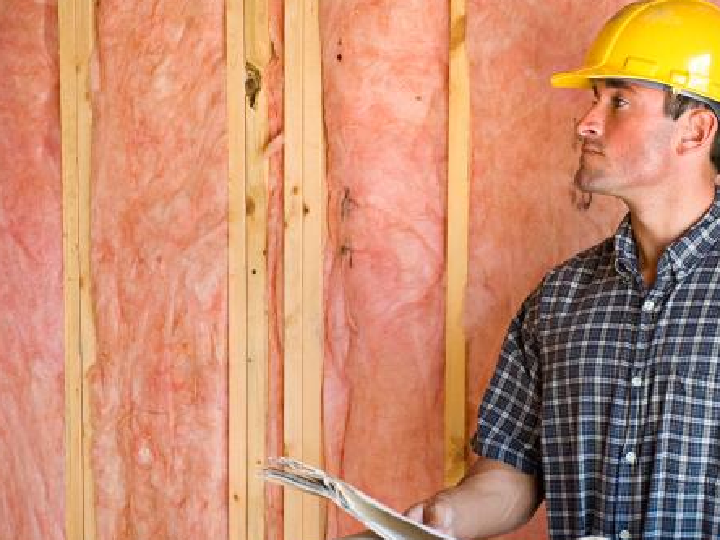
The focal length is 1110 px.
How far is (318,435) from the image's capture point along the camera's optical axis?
252cm

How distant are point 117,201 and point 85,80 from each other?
1.03 feet

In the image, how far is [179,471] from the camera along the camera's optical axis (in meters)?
2.69

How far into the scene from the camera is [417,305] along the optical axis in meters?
2.41

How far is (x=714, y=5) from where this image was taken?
75.3 inches

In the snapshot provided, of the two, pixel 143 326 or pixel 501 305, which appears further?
pixel 143 326

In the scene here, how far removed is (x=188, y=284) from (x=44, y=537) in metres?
0.81

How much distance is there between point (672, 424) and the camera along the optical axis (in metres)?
1.66

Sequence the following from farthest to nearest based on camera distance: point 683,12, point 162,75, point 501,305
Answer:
1. point 162,75
2. point 501,305
3. point 683,12

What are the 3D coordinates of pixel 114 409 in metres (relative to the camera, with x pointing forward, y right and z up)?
(2.80, -0.61, -0.35)

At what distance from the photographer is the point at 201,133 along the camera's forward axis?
8.73ft

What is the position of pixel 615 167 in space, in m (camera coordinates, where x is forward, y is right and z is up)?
(1.81, 0.42, 0.17)

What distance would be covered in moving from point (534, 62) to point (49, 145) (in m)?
1.30

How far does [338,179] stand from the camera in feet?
8.20

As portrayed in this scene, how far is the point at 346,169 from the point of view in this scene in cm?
248

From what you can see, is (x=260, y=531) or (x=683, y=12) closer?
(x=683, y=12)

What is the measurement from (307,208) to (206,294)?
34 cm

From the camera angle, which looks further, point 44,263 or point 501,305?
point 44,263

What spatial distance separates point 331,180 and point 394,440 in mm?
593

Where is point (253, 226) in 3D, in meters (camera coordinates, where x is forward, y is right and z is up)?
(2.59, -0.24, 0.10)

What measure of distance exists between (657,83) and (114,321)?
1.54 meters

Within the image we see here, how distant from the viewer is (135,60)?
2764mm

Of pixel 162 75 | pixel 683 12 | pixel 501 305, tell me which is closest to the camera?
pixel 683 12
